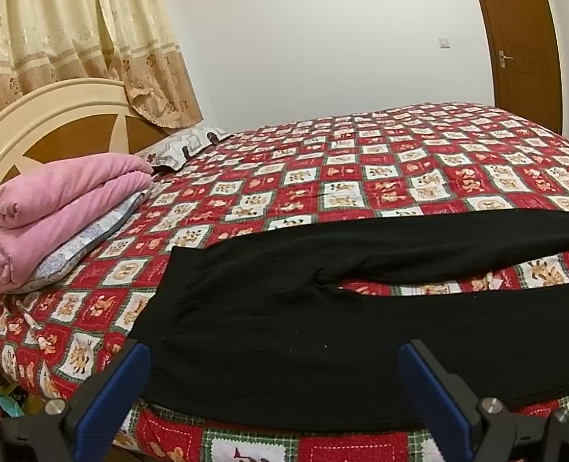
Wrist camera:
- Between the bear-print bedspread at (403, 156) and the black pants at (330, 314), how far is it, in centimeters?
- ~59.0 cm
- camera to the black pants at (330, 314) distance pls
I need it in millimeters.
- ~311 mm
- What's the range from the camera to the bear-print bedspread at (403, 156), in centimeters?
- ~74.7 cm
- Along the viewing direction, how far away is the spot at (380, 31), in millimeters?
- ~1919 mm
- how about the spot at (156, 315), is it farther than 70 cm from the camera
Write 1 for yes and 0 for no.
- 0
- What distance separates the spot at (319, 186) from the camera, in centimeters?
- ~64.6 cm
